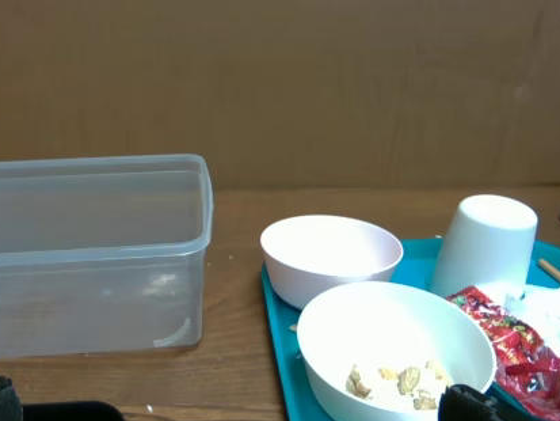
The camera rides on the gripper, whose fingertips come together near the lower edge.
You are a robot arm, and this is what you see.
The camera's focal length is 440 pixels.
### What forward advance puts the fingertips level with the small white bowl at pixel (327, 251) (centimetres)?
30.7 cm

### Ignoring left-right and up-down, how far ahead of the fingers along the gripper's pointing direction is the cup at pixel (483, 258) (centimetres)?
23.8 cm

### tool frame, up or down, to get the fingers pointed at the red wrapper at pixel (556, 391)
Down

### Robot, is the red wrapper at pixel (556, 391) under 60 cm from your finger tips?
Yes

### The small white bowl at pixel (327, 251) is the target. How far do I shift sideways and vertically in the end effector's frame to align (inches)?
Right: 3.7 in; down: 4.7 in

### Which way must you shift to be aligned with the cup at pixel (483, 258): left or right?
Right

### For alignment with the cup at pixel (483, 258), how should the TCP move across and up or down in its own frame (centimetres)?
Right: 20.2 cm; down: 9.0 cm

